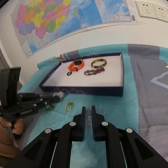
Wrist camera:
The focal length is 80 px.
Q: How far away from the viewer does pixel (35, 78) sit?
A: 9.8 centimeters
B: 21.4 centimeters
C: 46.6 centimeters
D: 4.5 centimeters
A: C
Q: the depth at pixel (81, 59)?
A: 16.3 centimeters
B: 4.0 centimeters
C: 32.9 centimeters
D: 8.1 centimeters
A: C
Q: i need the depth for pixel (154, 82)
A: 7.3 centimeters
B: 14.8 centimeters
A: B
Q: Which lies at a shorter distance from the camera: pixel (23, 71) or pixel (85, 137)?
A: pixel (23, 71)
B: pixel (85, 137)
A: B
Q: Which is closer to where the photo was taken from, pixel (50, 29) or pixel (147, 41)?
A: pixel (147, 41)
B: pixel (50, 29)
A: A
